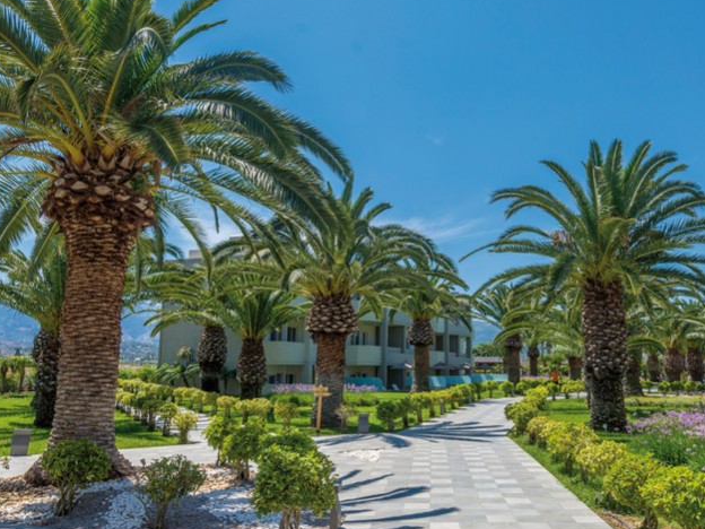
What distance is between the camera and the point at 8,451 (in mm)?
17208

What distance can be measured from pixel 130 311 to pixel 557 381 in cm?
3584

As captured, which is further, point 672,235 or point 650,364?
point 650,364

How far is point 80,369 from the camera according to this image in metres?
11.2

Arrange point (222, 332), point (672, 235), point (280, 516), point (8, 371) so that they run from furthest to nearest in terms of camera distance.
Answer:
point (8, 371)
point (222, 332)
point (672, 235)
point (280, 516)

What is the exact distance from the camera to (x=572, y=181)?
1893 cm

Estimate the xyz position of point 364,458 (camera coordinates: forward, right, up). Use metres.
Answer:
(15.85, 0.36, -4.98)

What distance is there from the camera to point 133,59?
34.8 feet

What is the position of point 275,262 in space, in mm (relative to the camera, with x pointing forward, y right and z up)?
(23466, -2776, 41)

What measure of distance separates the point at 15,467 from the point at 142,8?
10456 millimetres

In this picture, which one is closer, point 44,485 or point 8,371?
point 44,485

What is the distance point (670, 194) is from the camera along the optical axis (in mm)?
18760

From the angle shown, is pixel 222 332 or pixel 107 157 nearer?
pixel 107 157

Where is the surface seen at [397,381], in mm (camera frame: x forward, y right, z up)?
(58548, 4448, -11160)

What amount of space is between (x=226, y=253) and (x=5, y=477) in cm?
1240

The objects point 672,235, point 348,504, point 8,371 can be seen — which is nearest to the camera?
point 348,504

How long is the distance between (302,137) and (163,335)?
40.7m

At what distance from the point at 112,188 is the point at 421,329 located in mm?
28699

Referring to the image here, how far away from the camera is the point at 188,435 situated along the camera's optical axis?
837 inches

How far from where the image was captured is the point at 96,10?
11385 millimetres

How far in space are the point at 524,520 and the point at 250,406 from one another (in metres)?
13.7

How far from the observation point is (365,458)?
52.0ft

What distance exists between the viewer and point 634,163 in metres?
19.1
